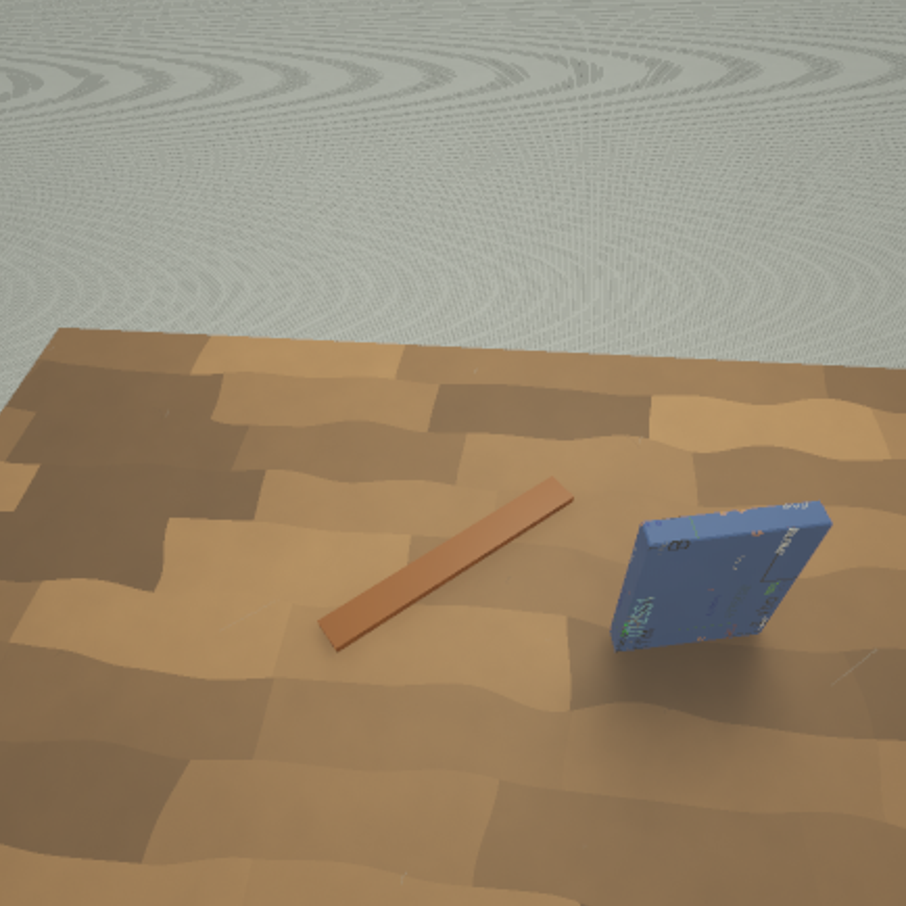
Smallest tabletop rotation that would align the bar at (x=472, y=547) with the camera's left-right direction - 35°
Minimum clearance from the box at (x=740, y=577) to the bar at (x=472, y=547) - 7.9 cm
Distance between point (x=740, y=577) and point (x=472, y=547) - 15.4 cm
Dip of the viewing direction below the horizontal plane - 50°
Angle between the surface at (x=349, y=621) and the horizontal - 0°
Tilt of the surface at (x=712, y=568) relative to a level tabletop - 90°
